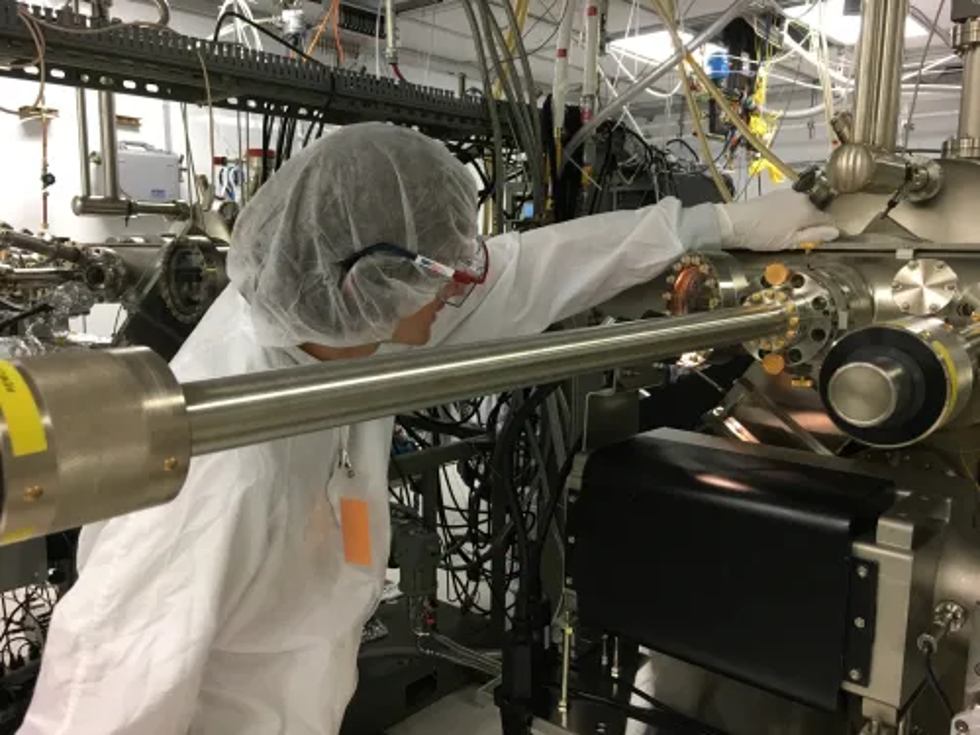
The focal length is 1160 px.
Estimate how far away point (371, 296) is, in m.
1.26
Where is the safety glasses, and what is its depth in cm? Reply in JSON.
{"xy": [451, 275], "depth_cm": 128.6}
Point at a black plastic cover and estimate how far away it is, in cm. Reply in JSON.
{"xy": [722, 557], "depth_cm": 118.1}
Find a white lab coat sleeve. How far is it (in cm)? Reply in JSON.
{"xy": [573, 269], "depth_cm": 160.2}
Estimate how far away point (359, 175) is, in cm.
126.0
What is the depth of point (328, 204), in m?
1.25
